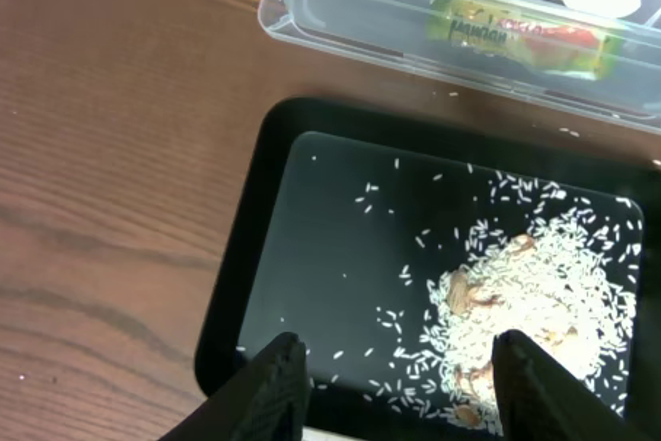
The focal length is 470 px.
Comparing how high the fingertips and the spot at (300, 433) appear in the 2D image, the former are higher.
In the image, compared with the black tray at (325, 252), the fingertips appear lower.
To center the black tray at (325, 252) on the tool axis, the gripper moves 0.046 meters left and 0.104 meters down.
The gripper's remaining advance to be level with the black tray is 0.193 meters.
